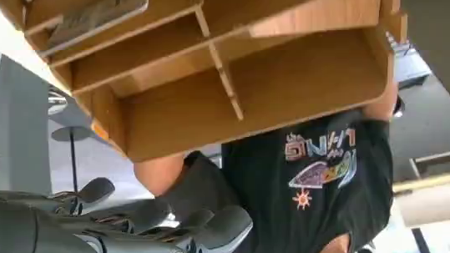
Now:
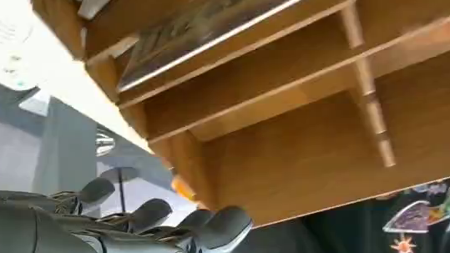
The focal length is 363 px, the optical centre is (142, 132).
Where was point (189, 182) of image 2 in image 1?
[104, 125]
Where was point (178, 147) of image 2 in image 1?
[98, 98]
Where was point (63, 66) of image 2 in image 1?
[8, 33]
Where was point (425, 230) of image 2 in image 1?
[320, 185]
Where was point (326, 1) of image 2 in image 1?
[182, 5]
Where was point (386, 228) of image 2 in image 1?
[290, 183]
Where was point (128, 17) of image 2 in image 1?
[56, 3]
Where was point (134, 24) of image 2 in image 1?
[59, 8]
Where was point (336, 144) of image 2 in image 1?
[211, 102]
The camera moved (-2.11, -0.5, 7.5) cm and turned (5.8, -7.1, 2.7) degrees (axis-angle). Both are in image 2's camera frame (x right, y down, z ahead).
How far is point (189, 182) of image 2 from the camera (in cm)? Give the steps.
Same point in image 1: (104, 125)
Lens distortion: small
Without the rotation = (104, 125) rotated by (-5.8, 7.1, -2.7) degrees = (150, 163)
Parallax in x = 150 − 189 = -39 px
Pixels from centre = 150 − 142 = 8 px
Depth = (focal length × move right − pixels from centre × move ahead) ÷ parallax = (363 × (-2.11) − 8 × 7.5) ÷ (-39) = (-765.93 − 60) ÷ (-39) = -825.93 ÷ (-39) = 21.2 cm
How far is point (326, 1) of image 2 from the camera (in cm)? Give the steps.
Same point in image 1: (182, 5)
Lens distortion: small
Without the rotation = (182, 5) rotated by (-5.8, 7.1, -2.7) degrees = (221, 40)
Parallax in x = 221 − 326 = -105 px
Pixels from centre = 221 − 142 = 79 px
Depth = (focal length × move right − pixels from centre × move ahead) ÷ parallax = (363 × (-2.11) − 79 × 7.5) ÷ (-105) = (-765.93 − 592.5) ÷ (-105) = -1358.43 ÷ (-105) = 12.9 cm
